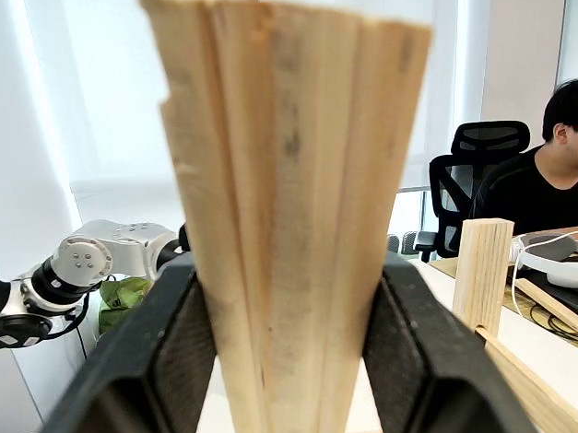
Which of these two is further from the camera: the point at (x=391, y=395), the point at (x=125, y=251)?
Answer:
The point at (x=125, y=251)
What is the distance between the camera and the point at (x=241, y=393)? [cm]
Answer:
8.5 centimeters
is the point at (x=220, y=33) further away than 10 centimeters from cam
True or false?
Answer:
False
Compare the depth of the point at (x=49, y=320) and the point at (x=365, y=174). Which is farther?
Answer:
The point at (x=49, y=320)
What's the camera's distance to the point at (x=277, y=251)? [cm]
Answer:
6.4 centimeters
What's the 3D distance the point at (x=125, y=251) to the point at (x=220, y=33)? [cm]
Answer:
31.0 centimeters
